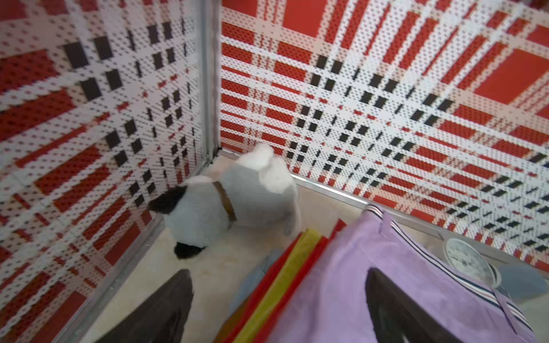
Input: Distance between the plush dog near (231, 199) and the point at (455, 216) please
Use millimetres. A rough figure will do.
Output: 626 mm
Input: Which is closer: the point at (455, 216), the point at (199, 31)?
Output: the point at (199, 31)
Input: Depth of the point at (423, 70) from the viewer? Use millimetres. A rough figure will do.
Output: 344 mm
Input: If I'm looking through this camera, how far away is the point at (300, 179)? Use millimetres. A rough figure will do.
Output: 557 mm
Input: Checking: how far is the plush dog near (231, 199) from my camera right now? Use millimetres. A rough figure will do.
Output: 340 mm
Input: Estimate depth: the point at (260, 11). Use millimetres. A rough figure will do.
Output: 346 mm
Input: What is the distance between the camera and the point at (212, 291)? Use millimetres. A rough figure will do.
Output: 318 mm
